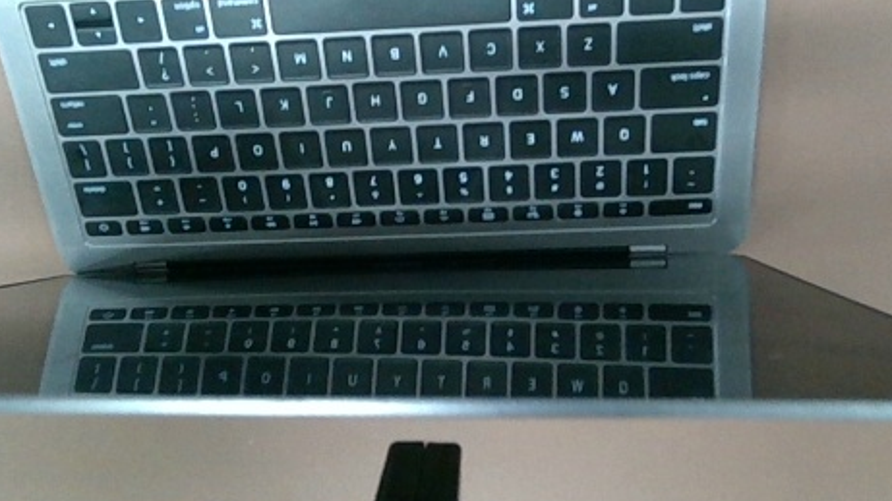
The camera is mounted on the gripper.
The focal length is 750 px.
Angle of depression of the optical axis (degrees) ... 65 deg
